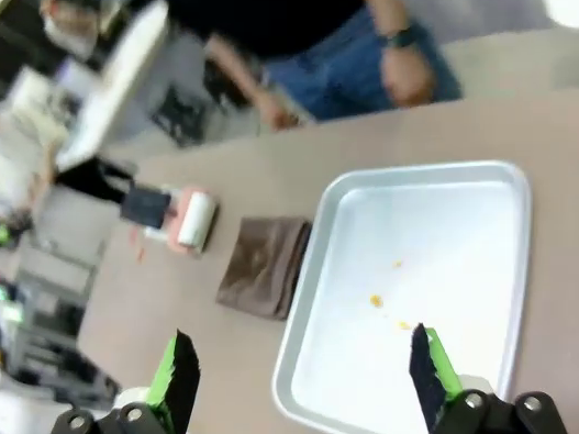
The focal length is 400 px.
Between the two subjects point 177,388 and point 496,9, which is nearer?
point 177,388

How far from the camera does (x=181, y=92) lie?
2.747m

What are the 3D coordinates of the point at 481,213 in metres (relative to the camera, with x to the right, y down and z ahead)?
(0.232, -0.004, 0.447)

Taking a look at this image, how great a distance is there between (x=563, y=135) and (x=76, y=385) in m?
2.600

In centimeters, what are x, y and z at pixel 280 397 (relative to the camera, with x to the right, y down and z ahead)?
(-1.1, 23.6, 49.1)

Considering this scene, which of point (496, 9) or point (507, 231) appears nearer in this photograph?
point (507, 231)

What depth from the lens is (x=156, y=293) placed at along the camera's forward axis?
816 mm

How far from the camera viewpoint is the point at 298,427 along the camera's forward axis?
486 millimetres

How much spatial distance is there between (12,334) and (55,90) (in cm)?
368.2

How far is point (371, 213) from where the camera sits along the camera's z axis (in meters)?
0.552

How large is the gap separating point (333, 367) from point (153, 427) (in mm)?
435

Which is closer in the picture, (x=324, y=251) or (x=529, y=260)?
(x=529, y=260)

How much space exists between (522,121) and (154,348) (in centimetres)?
75.4

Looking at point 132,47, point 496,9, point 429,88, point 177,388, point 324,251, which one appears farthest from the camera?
point 132,47

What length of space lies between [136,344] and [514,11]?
1969mm

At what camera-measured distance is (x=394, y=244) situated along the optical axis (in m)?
0.511

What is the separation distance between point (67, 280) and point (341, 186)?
3093 mm

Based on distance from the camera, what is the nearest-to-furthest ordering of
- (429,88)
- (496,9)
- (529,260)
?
(529,260), (429,88), (496,9)

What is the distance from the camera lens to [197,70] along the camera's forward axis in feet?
9.386

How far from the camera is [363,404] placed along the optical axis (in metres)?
0.445

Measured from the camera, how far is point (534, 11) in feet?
4.642

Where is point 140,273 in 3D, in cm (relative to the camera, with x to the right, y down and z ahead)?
(-35.1, 13.1, 89.4)

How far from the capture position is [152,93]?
2.805 meters
